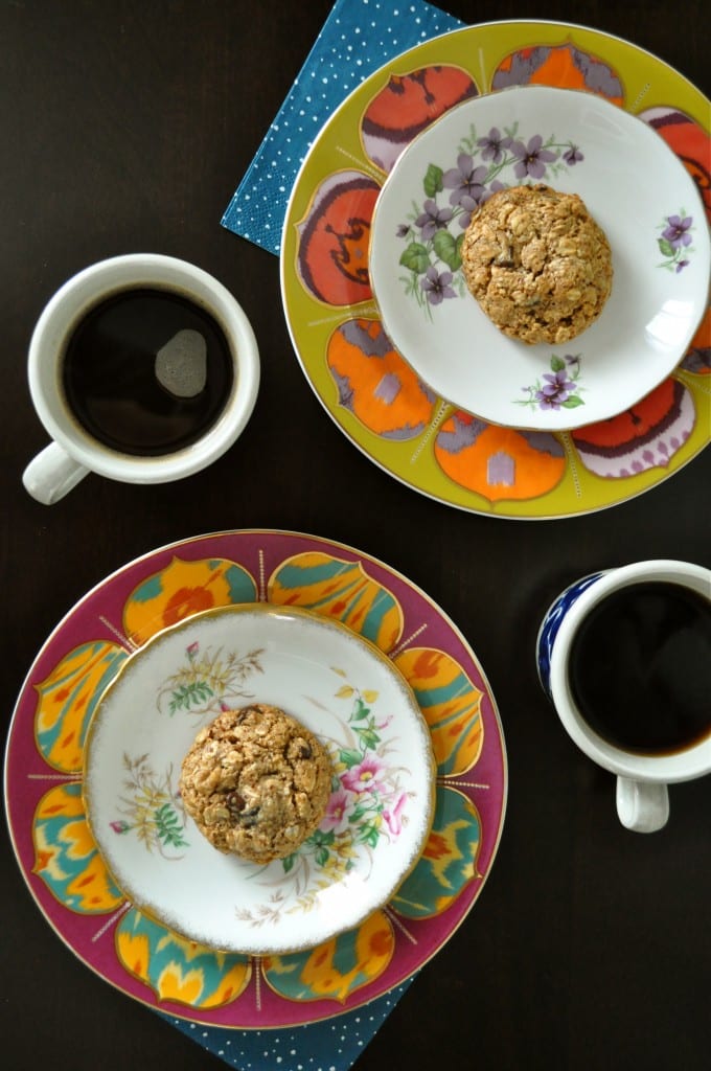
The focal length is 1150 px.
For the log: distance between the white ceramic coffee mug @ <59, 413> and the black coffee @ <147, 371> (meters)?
0.050
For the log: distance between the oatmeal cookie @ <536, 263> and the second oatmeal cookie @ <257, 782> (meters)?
0.248
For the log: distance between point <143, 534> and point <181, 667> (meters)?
0.065
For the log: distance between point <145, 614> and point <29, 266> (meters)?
0.165
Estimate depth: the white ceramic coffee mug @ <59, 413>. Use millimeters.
461
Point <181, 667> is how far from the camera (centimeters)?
50.2
